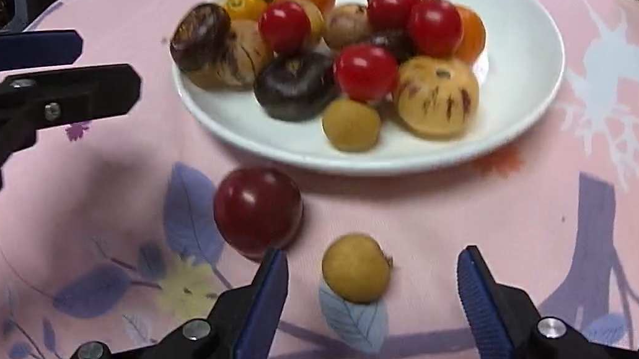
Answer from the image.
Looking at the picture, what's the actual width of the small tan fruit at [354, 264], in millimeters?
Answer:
29 mm
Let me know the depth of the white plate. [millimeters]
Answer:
229 mm
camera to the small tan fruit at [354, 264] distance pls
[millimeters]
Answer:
143 mm
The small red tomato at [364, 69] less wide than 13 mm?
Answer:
nope
